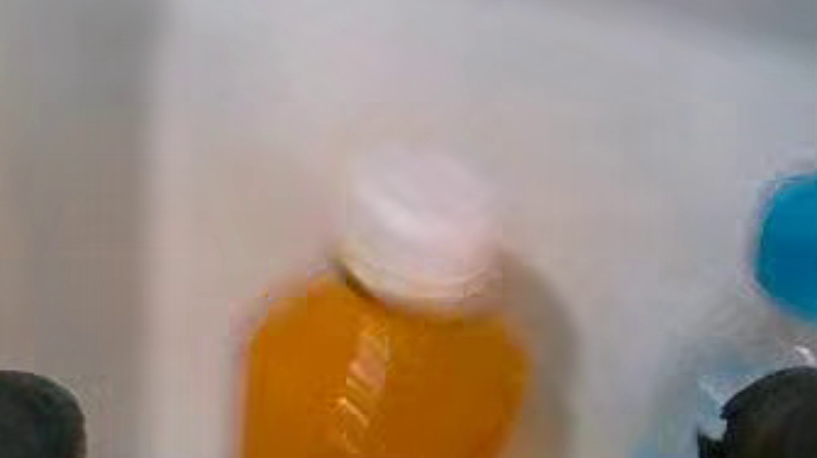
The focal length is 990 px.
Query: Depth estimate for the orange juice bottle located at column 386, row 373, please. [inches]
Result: 8.0 in
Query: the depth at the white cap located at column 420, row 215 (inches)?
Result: 7.6 in
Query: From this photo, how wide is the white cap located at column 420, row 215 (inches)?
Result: 1.3 in
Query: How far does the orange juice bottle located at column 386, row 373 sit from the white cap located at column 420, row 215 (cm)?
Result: 3.3 cm
